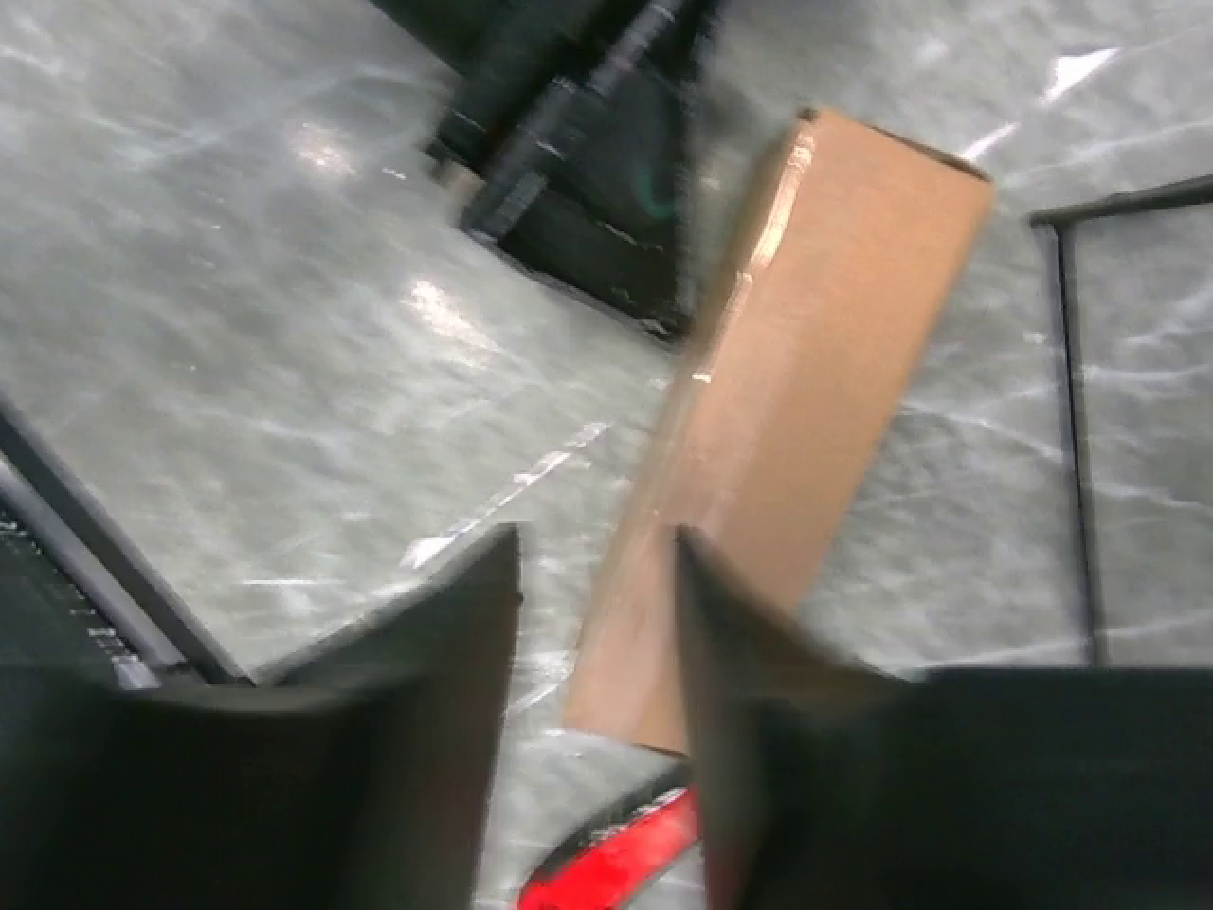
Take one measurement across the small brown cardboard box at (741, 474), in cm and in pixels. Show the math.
Actual span: about 17.3 cm
Edges: (619, 737), (898, 140)
Span in pixels = sqrt((898 - 619)^2 + (737 - 140)^2) = 659 px
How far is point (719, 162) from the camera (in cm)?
27.2
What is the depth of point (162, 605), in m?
0.343
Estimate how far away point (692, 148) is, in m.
0.272
